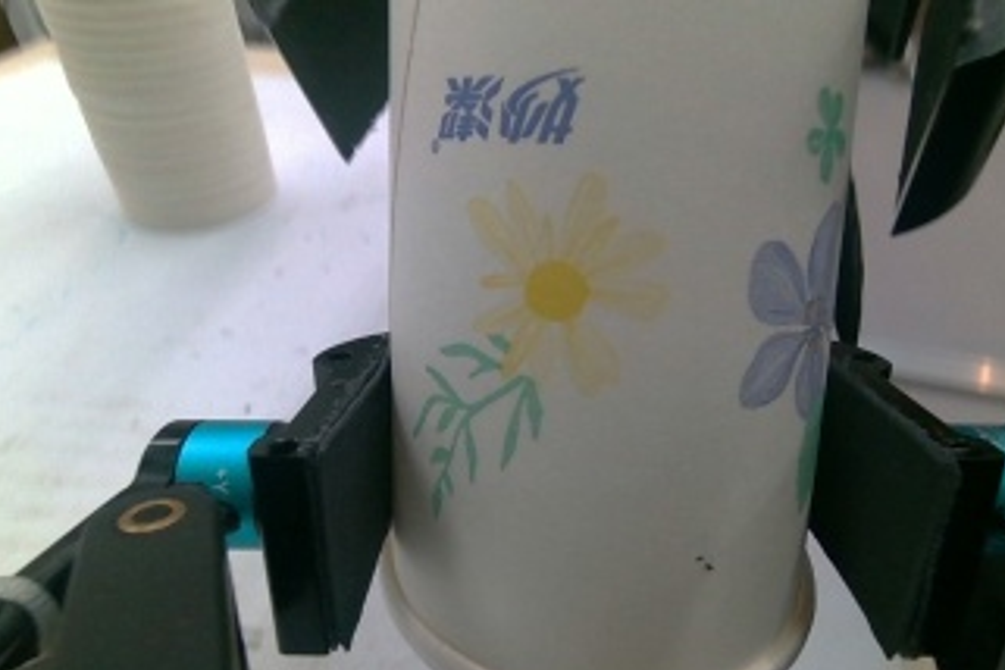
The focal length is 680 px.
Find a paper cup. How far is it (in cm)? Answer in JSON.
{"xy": [621, 136], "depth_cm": 6.7}
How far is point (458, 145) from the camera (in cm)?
7.2
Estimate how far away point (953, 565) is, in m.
0.073
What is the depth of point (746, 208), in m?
0.070
